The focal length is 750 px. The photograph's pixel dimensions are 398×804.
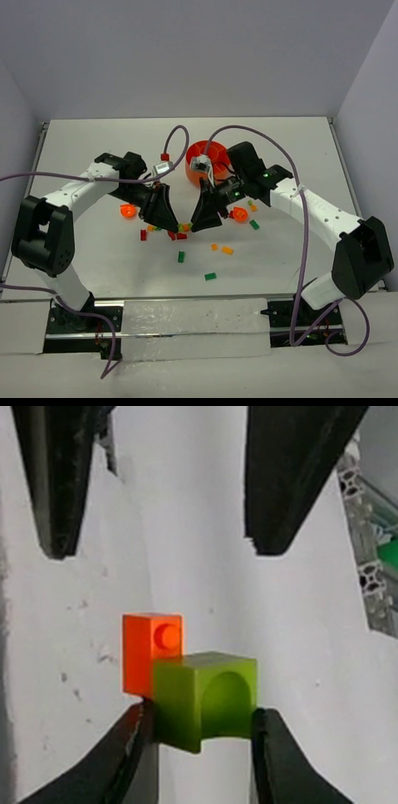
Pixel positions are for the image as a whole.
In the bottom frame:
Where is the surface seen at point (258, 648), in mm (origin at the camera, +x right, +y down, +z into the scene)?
(50, 36, 616)

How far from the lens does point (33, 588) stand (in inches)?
16.00

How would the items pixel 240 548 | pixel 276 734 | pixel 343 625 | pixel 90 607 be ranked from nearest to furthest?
pixel 276 734, pixel 90 607, pixel 240 548, pixel 343 625

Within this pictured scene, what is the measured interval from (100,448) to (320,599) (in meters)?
0.32

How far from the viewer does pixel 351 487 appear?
34.43 inches

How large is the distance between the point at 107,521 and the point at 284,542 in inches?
13.53

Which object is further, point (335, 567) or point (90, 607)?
point (335, 567)

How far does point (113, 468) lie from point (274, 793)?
0.45 metres

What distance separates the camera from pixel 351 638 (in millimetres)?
769

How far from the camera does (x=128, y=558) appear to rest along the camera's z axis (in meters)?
0.50

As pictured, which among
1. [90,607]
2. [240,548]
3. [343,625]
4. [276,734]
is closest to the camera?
[276,734]

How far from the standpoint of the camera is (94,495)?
47.7 centimetres

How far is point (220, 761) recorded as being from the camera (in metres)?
0.11

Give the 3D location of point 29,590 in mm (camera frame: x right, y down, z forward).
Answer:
(-90, -7, 404)

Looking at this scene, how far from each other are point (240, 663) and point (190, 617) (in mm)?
413

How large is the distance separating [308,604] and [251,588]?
101 mm

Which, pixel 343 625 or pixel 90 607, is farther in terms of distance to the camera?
pixel 343 625

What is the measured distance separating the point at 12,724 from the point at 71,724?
0.04 m

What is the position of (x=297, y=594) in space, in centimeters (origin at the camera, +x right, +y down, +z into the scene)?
(9.3, -0.9, 70.0)

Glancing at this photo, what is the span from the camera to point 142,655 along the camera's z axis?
0.14 m

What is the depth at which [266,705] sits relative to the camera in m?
0.60

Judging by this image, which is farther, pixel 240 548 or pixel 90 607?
pixel 240 548

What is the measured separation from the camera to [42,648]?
398 mm
